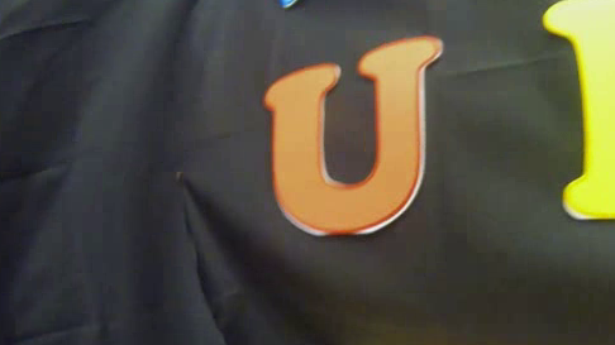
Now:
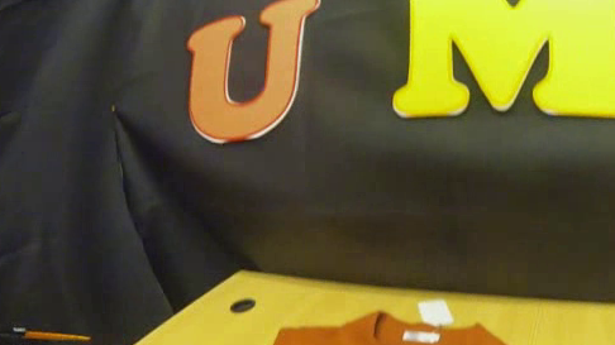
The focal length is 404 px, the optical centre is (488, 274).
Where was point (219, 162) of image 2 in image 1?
[319, 257]
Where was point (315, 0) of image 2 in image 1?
[435, 46]
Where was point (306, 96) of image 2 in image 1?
[438, 180]
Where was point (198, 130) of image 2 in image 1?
[289, 217]
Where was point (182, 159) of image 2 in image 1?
[270, 248]
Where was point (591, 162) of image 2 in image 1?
out of view
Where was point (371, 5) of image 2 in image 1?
[515, 56]
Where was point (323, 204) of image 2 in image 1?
[465, 319]
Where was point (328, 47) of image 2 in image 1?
[461, 112]
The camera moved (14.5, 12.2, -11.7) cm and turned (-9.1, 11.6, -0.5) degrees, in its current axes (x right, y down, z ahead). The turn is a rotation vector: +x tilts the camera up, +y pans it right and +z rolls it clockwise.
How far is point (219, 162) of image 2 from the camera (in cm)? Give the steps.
Same point in image 1: (319, 257)
Lens distortion: too large to triangulate
Estimated depth ≈ 61.1 cm
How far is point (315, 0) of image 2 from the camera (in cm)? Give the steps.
Same point in image 1: (435, 46)
Lens distortion: too large to triangulate
Estimated depth ≈ 48.2 cm
